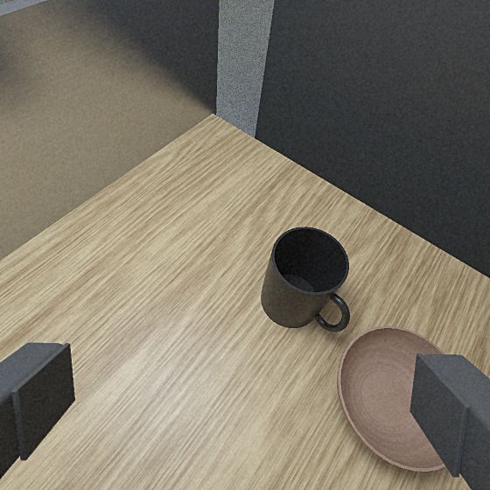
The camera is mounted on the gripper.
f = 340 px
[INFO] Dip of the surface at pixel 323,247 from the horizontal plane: 90 deg
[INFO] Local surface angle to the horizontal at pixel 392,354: 40 deg
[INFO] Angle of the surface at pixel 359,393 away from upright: 83 deg
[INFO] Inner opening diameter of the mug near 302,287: 9 centimeters
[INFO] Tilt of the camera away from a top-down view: 33 deg
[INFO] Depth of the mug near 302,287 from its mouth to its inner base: 12 centimeters
